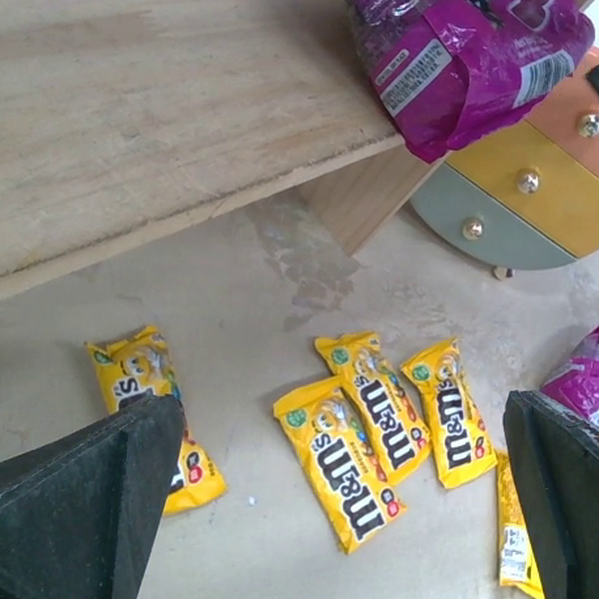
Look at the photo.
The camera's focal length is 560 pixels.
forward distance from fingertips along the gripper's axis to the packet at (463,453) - 16 cm
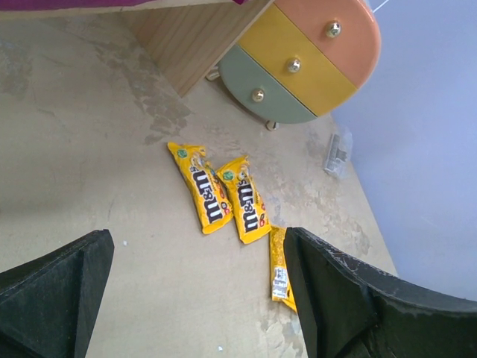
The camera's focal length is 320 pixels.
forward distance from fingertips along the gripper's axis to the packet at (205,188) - 20 cm
